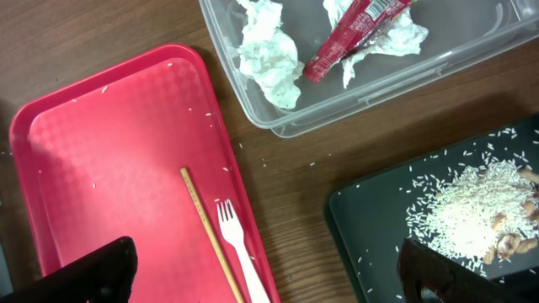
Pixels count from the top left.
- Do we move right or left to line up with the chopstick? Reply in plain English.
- For the chopstick, it's left.
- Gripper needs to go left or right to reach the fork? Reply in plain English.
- Pretty sure it's left.
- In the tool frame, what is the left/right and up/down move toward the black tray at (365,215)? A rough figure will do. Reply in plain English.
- Shift 113 mm to the right and 127 mm down.
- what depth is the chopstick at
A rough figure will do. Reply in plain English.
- The chopstick sits about 345 mm away.
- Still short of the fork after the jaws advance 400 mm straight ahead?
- no
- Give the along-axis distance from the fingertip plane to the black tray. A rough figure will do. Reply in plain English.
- 184 mm along the approach axis.
